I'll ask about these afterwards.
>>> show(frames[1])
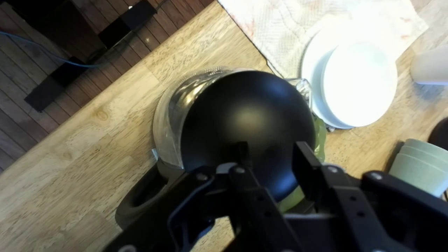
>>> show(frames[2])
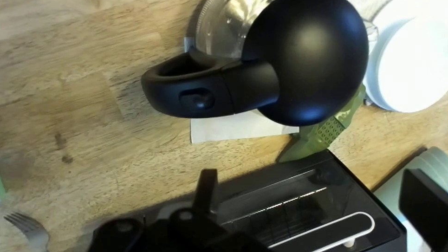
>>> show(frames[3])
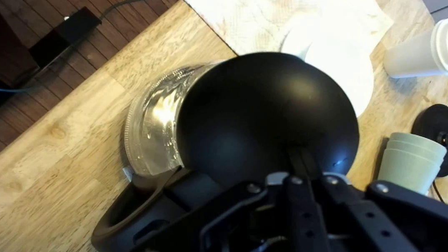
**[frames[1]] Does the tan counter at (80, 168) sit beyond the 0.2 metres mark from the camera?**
yes

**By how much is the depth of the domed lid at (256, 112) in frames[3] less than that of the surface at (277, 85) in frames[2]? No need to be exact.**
0.10 metres

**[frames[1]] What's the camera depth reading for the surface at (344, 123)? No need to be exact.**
0.40 metres

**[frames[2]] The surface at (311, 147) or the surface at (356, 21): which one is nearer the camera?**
the surface at (356, 21)

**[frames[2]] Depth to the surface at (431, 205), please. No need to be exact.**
0.13 metres

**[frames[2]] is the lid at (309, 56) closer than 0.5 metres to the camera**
yes

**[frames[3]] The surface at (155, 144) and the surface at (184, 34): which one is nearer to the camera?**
the surface at (155, 144)

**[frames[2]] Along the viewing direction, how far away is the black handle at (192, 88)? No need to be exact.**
0.28 metres

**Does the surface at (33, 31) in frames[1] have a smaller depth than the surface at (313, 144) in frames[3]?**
no

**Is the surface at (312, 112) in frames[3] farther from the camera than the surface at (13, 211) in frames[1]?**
no

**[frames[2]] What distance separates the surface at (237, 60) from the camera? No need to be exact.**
0.28 metres

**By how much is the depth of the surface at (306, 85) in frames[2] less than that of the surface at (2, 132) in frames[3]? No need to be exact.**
0.80 metres

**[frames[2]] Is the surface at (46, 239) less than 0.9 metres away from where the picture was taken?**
yes

